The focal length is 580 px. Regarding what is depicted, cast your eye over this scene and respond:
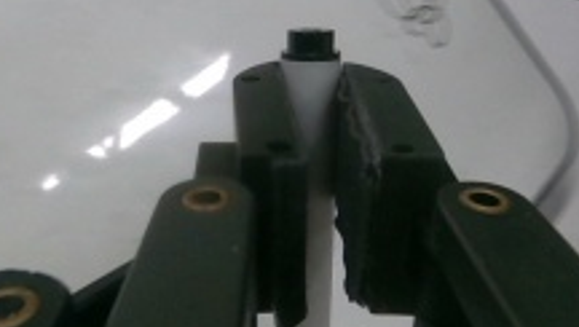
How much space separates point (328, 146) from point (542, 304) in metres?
0.061

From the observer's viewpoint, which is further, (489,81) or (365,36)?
(489,81)

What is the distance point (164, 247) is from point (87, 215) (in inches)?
5.24

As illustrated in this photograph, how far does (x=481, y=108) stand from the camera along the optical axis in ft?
0.961

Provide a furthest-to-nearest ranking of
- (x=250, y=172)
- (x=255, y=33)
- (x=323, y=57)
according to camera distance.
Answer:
(x=255, y=33) > (x=323, y=57) > (x=250, y=172)

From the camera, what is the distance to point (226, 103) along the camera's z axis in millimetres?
227

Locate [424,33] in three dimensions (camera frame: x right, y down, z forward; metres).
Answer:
(0.066, -0.064, 0.289)

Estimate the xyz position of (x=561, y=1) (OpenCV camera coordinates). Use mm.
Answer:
(228, -136, 494)

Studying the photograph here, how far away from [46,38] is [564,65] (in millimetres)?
367

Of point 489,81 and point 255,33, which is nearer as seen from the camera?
point 255,33

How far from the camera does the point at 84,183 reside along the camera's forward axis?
19.4cm

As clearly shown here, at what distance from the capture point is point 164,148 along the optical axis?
0.690ft

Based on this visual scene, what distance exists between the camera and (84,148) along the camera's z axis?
197 millimetres

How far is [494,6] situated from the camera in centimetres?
32.0

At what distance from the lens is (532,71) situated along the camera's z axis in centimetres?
32.0

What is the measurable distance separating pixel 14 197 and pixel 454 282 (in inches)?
6.02

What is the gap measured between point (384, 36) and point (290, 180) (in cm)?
20.6

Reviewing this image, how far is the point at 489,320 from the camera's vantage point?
6.5cm

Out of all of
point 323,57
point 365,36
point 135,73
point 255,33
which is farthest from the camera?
point 365,36

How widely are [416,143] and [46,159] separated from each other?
14.2 cm

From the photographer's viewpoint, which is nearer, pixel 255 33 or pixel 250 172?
pixel 250 172

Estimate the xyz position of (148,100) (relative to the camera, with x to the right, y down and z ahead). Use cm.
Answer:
(-5.2, -2.3, 21.2)

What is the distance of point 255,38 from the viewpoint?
0.242 metres
